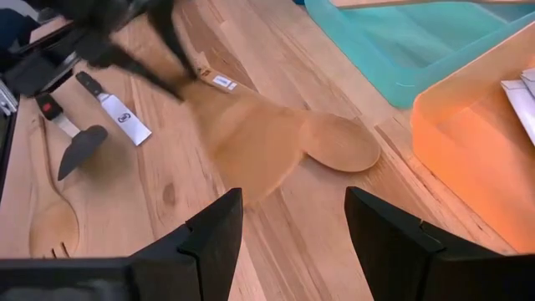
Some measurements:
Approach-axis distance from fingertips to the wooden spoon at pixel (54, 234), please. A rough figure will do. It's 17 centimeters.
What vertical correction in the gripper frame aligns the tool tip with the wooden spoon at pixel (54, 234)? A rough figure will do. It's 15 centimeters down in the gripper's frame.
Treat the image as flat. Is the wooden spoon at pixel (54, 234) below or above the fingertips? The wooden spoon at pixel (54, 234) appears below the fingertips in the image.
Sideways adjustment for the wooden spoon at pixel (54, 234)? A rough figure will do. Should be 27 centimeters to the left.
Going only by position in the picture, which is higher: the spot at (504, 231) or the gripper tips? The gripper tips are higher in the picture.
